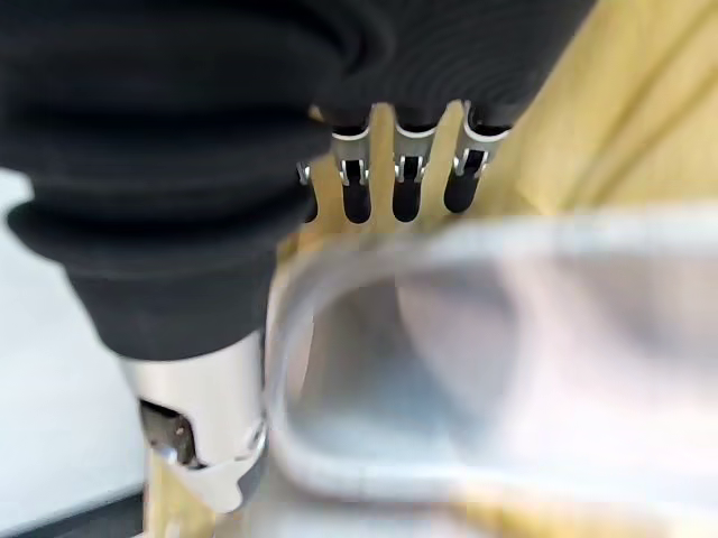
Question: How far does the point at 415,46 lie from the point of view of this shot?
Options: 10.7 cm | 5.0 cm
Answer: 5.0 cm

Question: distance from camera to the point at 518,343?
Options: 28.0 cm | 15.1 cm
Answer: 15.1 cm

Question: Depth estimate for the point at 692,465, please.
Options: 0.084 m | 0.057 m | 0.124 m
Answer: 0.124 m

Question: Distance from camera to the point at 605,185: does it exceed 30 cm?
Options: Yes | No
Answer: No

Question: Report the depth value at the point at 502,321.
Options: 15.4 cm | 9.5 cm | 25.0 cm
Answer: 15.4 cm

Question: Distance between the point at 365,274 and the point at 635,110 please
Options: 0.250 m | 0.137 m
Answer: 0.137 m

